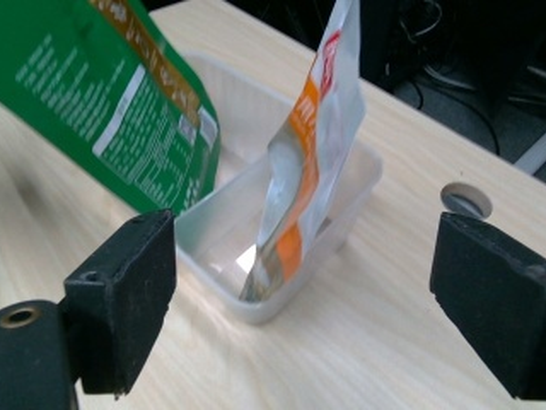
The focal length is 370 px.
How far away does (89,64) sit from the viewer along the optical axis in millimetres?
233

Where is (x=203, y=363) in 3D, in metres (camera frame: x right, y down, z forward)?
(-0.050, 0.114, 0.267)

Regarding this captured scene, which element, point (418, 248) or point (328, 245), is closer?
point (328, 245)

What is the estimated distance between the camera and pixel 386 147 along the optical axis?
0.42m

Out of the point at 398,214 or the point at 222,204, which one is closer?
the point at 222,204

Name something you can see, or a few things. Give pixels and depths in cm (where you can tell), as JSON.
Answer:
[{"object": "green pouch", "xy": [111, 94], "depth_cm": 24.5}, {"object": "orange pouch", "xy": [307, 163]}]

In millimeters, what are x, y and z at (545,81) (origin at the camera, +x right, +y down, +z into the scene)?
(1251, -569, 1712)

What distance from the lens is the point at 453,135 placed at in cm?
43.4

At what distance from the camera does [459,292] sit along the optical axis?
8.7 centimetres

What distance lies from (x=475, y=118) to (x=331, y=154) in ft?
5.36

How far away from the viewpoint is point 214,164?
0.36 m

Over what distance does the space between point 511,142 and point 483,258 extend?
1.68m

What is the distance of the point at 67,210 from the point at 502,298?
1.202 ft

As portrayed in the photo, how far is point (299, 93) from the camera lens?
477 millimetres

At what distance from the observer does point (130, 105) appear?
0.26 metres

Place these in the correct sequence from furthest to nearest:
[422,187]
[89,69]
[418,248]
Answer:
[422,187] > [418,248] > [89,69]

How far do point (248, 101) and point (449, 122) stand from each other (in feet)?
4.72

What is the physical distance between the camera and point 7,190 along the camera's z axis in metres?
0.36
